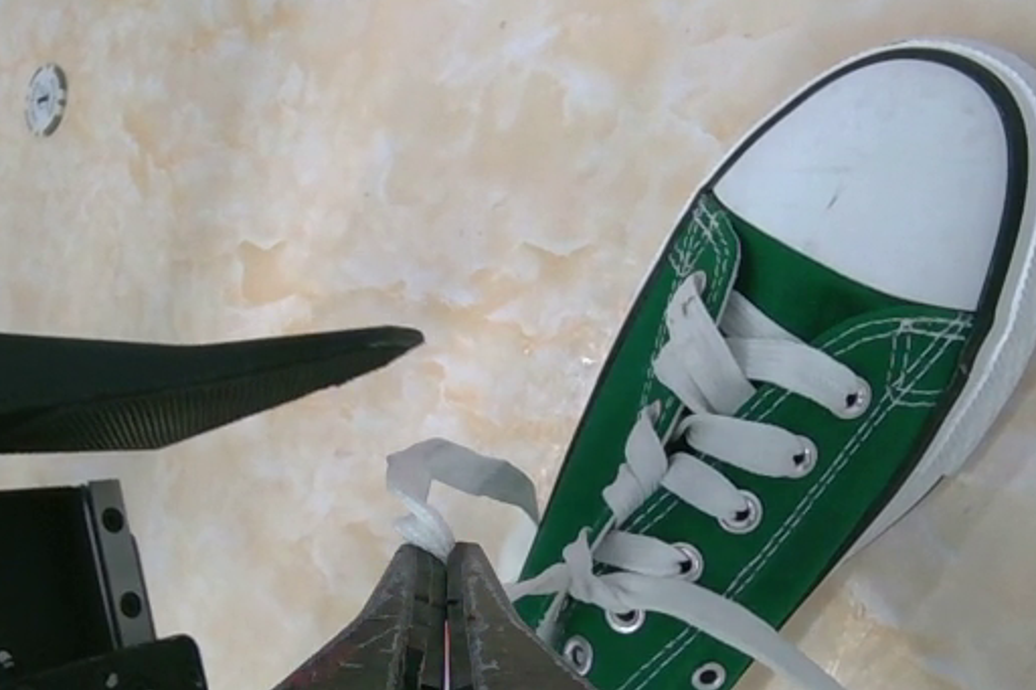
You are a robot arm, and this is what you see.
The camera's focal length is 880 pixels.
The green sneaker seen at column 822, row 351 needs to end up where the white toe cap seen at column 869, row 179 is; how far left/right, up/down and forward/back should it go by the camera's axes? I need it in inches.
Right: 0.5 inches / up: 1.5 inches / forward: 0.1 inches.
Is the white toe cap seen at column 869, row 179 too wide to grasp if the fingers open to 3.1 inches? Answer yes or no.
No.
